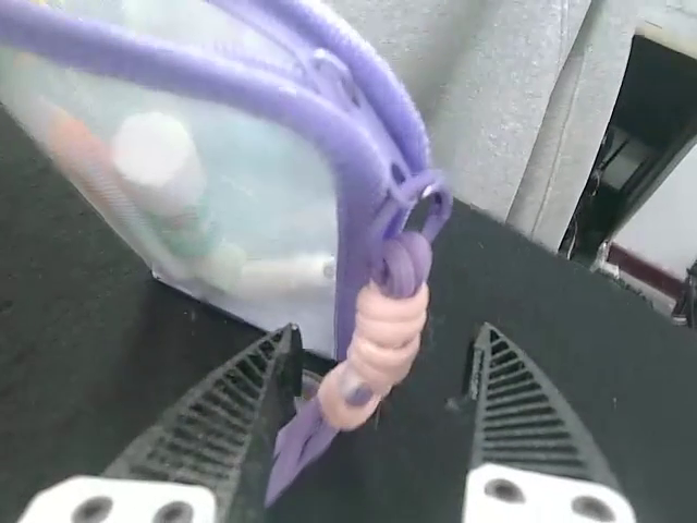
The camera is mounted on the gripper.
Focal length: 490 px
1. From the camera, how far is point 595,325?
307 mm.
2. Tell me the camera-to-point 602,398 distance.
272 mm.
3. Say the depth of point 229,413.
95 mm.
